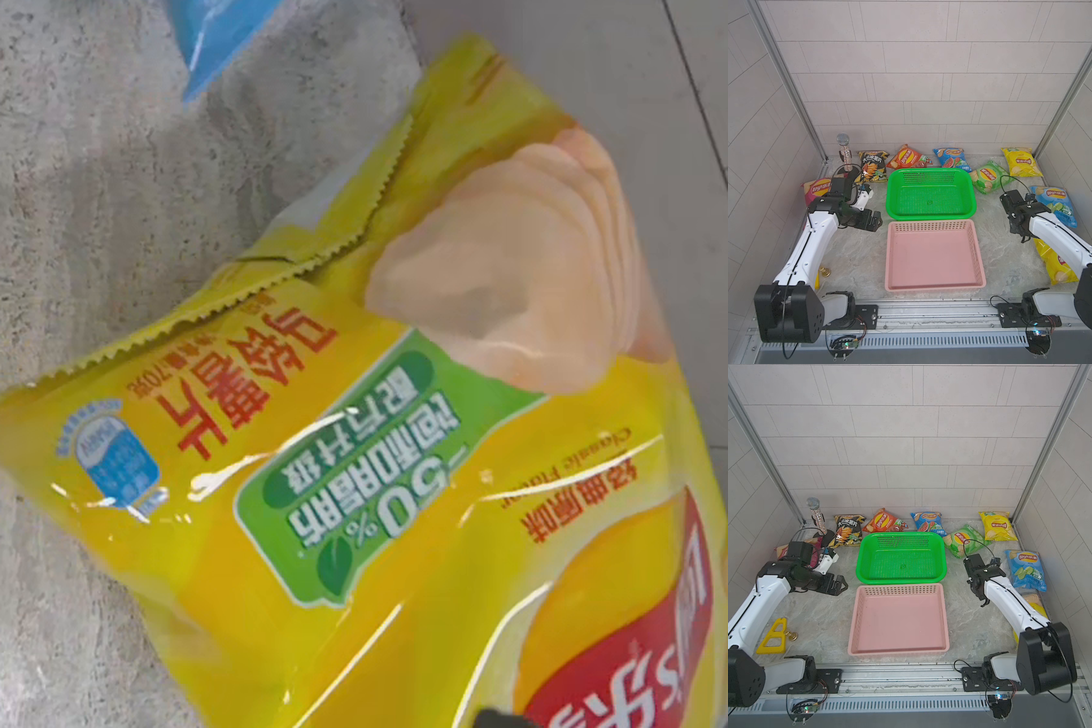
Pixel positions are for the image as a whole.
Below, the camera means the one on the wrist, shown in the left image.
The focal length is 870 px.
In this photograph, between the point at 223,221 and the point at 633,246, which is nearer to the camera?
the point at 633,246

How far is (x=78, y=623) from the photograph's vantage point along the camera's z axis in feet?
0.684

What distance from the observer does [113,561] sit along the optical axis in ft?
0.502

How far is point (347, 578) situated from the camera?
17.8 cm

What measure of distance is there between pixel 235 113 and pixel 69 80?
1.97 inches

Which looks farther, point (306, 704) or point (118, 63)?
point (118, 63)

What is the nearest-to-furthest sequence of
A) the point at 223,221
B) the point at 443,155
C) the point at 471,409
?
the point at 471,409
the point at 443,155
the point at 223,221

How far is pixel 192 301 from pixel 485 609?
0.277 feet

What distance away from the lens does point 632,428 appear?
0.206 metres

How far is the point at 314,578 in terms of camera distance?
0.569ft

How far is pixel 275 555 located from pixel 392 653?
0.040 meters

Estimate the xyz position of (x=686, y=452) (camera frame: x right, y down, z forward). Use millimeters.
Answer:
(70, 17, 232)

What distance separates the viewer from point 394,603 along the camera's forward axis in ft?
0.618

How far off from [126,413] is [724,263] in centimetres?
23.5

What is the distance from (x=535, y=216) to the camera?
7.57 inches

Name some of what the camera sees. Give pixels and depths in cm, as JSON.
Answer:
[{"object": "yellow bag", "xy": [381, 533], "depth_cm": 17.9}]

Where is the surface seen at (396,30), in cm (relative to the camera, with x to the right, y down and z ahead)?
(0.9, -9.7, 27.5)

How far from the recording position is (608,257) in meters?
0.203
